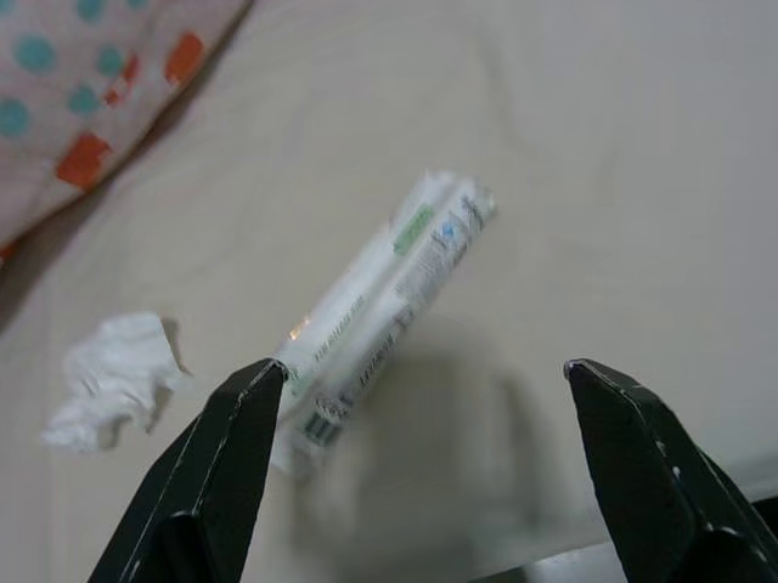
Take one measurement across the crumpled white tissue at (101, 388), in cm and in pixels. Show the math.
Real span ≈ 5.8 cm
Endpoints: (55, 412), (174, 352)
Apparent span = sqrt((174 - 55)^2 + (412 - 352)^2) = 133 px
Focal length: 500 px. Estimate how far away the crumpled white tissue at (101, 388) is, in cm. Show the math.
Depth = focal length * real span / apparent span = 500 * 5.8 / 133 = 21.8 cm
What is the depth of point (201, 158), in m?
0.261
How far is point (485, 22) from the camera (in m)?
0.264
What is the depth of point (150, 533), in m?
0.063
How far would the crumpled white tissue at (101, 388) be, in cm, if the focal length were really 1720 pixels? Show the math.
Depth = focal length * real span / apparent span = 1720 * 5.8 / 133 = 75.0 cm
